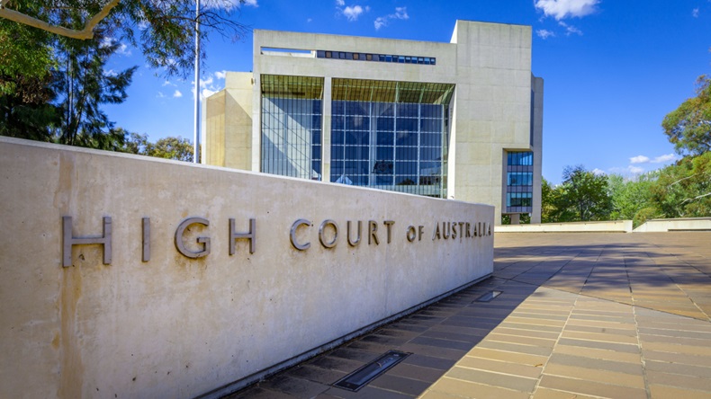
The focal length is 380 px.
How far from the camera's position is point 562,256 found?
11.9m

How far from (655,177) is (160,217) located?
70.0 meters

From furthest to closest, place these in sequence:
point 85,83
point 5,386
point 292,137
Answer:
point 292,137 → point 85,83 → point 5,386

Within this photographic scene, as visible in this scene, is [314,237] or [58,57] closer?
[314,237]

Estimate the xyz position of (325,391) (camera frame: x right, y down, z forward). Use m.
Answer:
(-0.22, 1.42, 2.80)

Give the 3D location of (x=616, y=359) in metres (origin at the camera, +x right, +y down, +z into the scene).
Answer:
(2.25, 1.38, 3.29)

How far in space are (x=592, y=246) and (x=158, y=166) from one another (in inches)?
681

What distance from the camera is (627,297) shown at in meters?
5.83

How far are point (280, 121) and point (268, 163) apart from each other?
5.07 metres

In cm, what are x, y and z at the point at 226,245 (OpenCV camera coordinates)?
(-94, 34, 276)

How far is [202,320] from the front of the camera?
2609 millimetres

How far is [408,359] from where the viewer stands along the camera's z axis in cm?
342

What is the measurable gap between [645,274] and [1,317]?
984 cm

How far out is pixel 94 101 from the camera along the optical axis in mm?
18094

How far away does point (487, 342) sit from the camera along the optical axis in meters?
3.81

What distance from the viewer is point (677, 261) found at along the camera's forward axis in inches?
390

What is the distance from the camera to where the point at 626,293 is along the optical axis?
20.0 feet

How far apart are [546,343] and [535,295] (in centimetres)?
260

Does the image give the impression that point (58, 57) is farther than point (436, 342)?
Yes

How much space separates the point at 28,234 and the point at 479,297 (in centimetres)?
572

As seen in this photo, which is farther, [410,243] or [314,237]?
[410,243]

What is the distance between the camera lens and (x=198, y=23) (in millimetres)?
8398

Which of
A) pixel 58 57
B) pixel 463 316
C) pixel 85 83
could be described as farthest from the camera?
pixel 85 83
